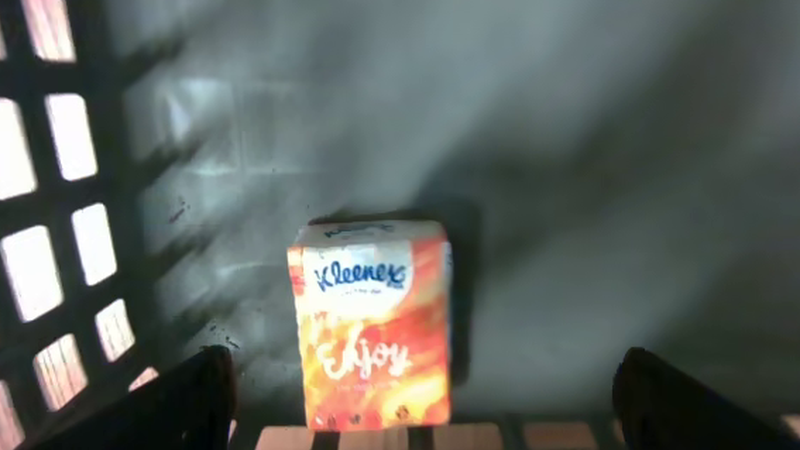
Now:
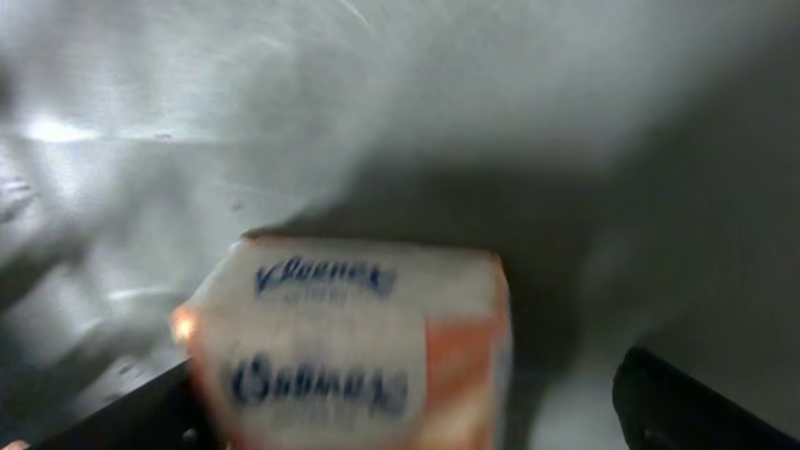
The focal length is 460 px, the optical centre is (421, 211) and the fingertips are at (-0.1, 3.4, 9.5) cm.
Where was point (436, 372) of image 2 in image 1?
[415, 263]
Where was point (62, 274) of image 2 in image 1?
[191, 258]
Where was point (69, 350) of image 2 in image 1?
[184, 311]
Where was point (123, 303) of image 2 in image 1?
[225, 275]
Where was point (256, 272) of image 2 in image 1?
[323, 232]
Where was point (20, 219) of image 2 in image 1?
[179, 221]
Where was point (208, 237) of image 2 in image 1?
[287, 226]
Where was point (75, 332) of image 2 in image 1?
[191, 297]
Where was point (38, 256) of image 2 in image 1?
[182, 244]
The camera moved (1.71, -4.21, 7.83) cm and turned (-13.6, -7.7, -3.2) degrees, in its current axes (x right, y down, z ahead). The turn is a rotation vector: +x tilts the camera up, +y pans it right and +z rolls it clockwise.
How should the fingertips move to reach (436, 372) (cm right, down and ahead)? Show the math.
Same point in image 1: (415, 263)
Lens distortion: small
Without the rotation = (415, 263) rotated by (13.6, 7.7, 3.2) degrees = (478, 154)
Shift in y = 154 - 372 = -218 px
Pixels from centre = 154 - 211 = -57 px
Depth = (focal length * move down - pixels from centre * move ahead) / shift = (460 * (-4.21) - (-57) * 7.83) / (-218) = (-1936.6 - (-446.31)) / (-218) = -1490.29 / (-218) = 6.8 cm
Right of the camera = (x - centre x) * depth / focal length = (436 - 421) * 6.8 / 460 = 0.2 cm
Down from the camera = (y - centre y) * depth / focal length = (372 - 211) * 6.8 / 460 = 2.4 cm
From the fingertips = (right, down, depth) - fingertips = (0.2, 2.4, 6.8) - (-0.1, 3.4, 9.5) = (0.3, -1.0, -2.7) cm
Would closing now pinch that exact spot? no
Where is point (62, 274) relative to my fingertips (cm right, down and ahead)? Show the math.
Same point in image 1: (191, 258)
Lens distortion: small
Without the rotation = (191, 258) rotated by (13.6, 7.7, 3.2) degrees = (264, 138)
Shift in x = 264 - 62 = 202 px
Pixels from centre = 264 - 421 = -157 px
Depth = (focal length * move right - pixels from centre * move ahead) / shift = (460 * 1.71 - (-157) * 7.83) / 202 = (786.6 - (-1229.31)) / 202 = 2015.91 / 202 = 10.0 cm
Right of the camera = (x - centre x) * depth / focal length = (62 - 421) * 10.0 / 460 = -7.8 cm
Down from the camera = (y - centre y) * depth / focal length = (274 - 211) * 10.0 / 460 = 1.4 cm
From the fingertips = (right, down, depth) - fingertips = (-7.8, 1.4, 10.0) - (-0.1, 3.4, 9.5) = (-7.7, -2.0, 0.5) cm
Would closing now pinch that exact spot? no
